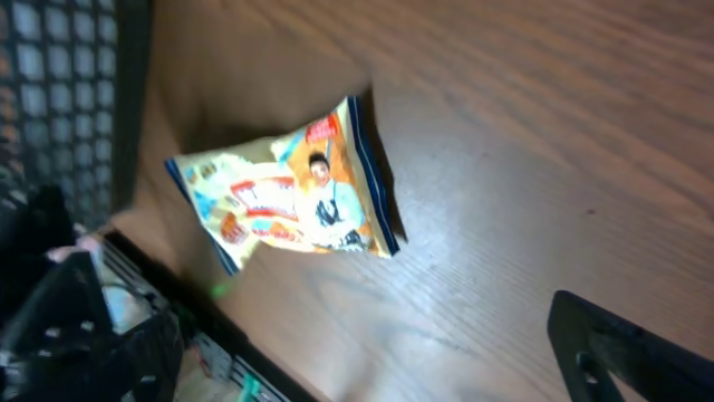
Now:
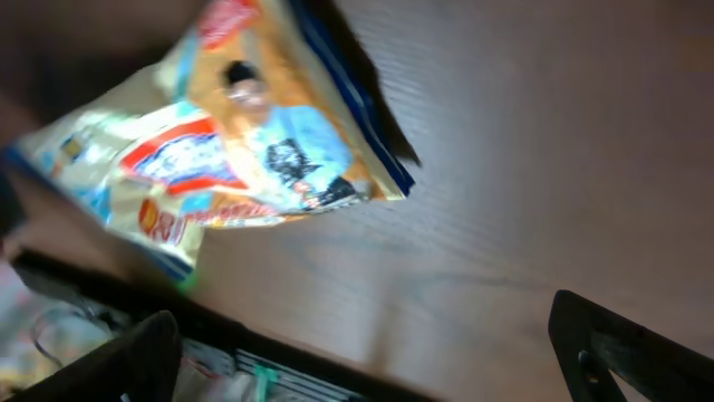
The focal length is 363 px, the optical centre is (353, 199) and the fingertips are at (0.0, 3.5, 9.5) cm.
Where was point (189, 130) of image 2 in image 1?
[278, 179]
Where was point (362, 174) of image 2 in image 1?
[367, 232]
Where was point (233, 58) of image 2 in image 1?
[318, 150]
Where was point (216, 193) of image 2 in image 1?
[276, 222]
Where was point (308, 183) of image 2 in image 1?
[335, 229]
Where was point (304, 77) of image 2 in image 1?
[351, 169]
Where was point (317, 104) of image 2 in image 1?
[354, 185]
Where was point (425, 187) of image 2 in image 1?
[407, 256]
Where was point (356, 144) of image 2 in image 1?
[368, 213]
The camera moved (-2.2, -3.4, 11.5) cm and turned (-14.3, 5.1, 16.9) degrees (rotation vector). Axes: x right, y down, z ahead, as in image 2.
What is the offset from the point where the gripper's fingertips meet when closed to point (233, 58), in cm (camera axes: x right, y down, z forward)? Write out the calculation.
In image 1: (318, 150)
Lens distortion: small, but the point shifts too little to triangulate reliably
Estimated depth ≈ 15.3 cm
Right of the camera = (x - centre x) × depth / focal length = (233 - 353) × 15.3 / 363 = -5.1 cm
Down from the camera = (y - centre y) × depth / focal length = (58 - 199) × 15.3 / 363 = -5.9 cm
Offset = (right, down, depth) - fingertips = (-5.1, -5.9, 15.3) - (0.0, 3.5, 9.5) = (-5.1, -9.4, 5.8) cm
Would the fingertips close on that exact spot? no
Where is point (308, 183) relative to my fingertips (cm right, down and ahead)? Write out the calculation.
In image 1: (335, 229)
Lens distortion: small
Without the rotation = (335, 229) rotated by (14.3, -5.1, -16.9) degrees = (299, 148)
Shift in y = 148 - 183 = -35 px
Pixels from centre = 148 - 199 = -51 px
Depth = (focal length × move down - pixels from centre × move ahead) / shift = (363 × (-3.4) - (-51) × 11.5) / (-35) = (-1234.2 - (-586.5)) / (-35) = -647.7 / (-35) = 18.5 cm
Right of the camera = (x - centre x) × depth / focal length = (308 - 353) × 18.5 / 363 = -2.3 cm
Down from the camera = (y - centre y) × depth / focal length = (183 - 199) × 18.5 / 363 = -0.8 cm
Offset = (right, down, depth) - fingertips = (-2.3, -0.8, 18.5) - (0.0, 3.5, 9.5) = (-2.3, -4.3, 9.0) cm
Would the fingertips close on that exact spot? no
